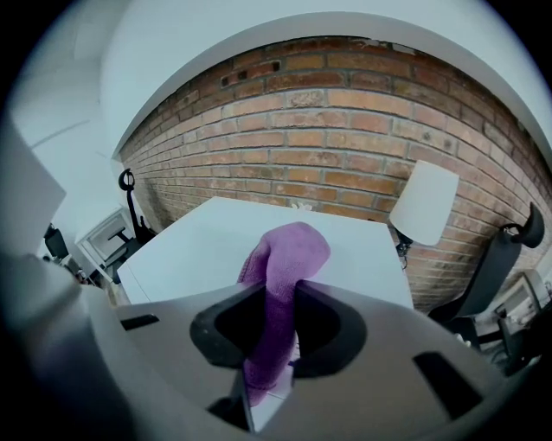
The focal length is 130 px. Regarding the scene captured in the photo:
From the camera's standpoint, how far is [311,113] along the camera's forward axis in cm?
30.1

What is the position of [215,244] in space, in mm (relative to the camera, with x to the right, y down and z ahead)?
(-101, 40, 207)

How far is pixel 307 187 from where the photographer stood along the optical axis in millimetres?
436

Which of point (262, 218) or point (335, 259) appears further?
point (262, 218)

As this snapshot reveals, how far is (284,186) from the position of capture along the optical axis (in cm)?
47.1

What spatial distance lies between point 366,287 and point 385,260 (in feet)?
0.20

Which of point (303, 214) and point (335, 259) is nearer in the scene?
point (335, 259)

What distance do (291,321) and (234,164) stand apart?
0.55 m

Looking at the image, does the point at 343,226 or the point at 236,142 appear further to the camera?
the point at 236,142

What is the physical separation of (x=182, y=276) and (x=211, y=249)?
60 mm

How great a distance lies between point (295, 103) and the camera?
298 mm

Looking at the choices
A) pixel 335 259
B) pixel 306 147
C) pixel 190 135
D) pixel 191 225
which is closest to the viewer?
pixel 335 259

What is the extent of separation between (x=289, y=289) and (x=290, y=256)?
0.03 meters

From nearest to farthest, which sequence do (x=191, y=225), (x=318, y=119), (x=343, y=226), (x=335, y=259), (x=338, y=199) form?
(x=335, y=259), (x=343, y=226), (x=191, y=225), (x=318, y=119), (x=338, y=199)

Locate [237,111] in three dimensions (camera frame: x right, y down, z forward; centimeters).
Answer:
(-13.9, -38.4, 36.8)

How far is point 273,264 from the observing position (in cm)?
10.4

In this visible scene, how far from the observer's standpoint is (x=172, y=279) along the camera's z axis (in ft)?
0.49

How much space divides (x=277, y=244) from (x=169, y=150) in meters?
0.94

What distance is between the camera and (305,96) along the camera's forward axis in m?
0.28

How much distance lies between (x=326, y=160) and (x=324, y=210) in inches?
7.06

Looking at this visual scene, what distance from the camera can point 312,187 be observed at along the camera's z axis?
429 millimetres

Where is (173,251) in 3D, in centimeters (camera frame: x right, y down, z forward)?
(-18.0, 5.5, 19.4)

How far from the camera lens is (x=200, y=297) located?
66 millimetres
